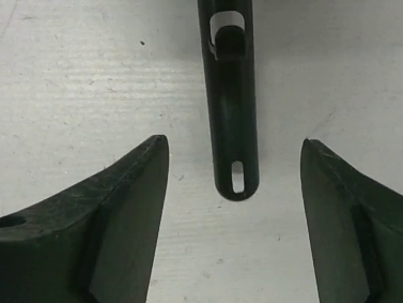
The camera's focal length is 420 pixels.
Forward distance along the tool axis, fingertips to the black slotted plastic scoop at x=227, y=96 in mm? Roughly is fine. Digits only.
41

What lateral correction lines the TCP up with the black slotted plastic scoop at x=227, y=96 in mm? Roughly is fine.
left: 4

